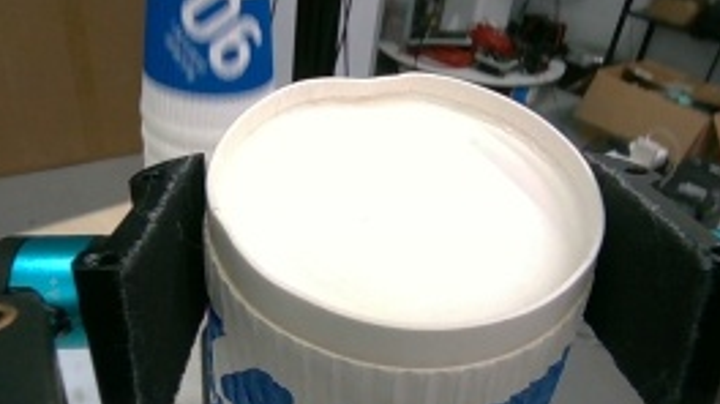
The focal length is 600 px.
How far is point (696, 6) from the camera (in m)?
2.62
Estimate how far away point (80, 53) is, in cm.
180.3
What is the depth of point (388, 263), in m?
0.08
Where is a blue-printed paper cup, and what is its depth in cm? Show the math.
Position in the image: (402, 230)
Opposite edges: (216, 313), (579, 313)
Apparent span = 579 - 216 = 363 px
Actual span ≈ 5.3 cm
Distance from the camera = focal length × actual span / apparent span = 600 × 5.3 / 363 = 8.8 cm
